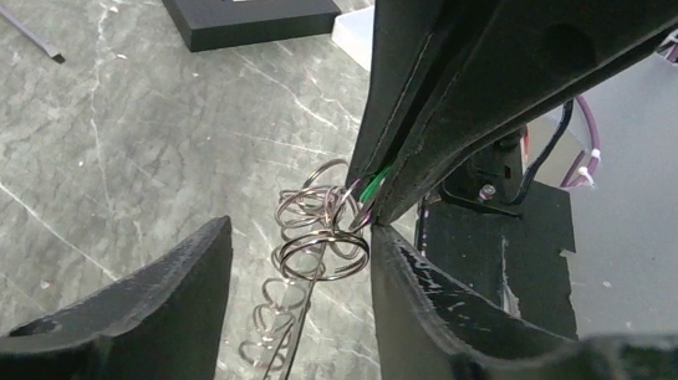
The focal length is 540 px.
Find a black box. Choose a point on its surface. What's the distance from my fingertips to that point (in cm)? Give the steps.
Where the fingertips would meet: at (300, 229), depth ≈ 14.9 cm
Black box: at (236, 6), depth ≈ 51.8 cm
Ahead = object depth − fingertip depth = 51.8 − 14.9 = 36.9 cm
Right of the fingertips ≈ -7.6 cm
Down from the fingertips ≈ -17.1 cm
Distance = √(ahead² + right² + down²) = √(36.9² + (-7.6)² + (-17.1)²) = 41.4 cm
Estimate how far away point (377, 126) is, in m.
0.12
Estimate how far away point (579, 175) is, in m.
0.48
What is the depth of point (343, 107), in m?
0.48
